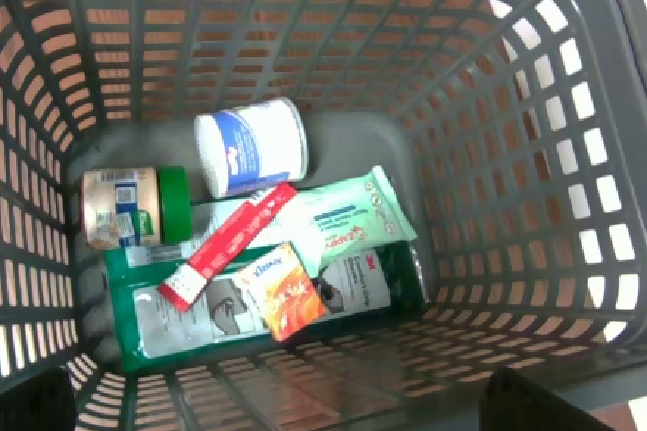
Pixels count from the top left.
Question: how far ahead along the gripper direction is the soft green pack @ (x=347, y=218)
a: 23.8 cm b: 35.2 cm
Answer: b

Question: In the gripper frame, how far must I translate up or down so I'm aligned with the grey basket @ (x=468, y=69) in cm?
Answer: up by 0.8 cm

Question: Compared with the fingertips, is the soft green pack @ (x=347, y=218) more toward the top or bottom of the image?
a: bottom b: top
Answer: b

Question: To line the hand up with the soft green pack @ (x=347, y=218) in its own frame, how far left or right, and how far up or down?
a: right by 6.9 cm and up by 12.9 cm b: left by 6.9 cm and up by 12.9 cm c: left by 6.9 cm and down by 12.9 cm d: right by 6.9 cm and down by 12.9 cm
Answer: d

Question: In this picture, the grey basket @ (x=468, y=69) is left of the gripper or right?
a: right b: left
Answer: a

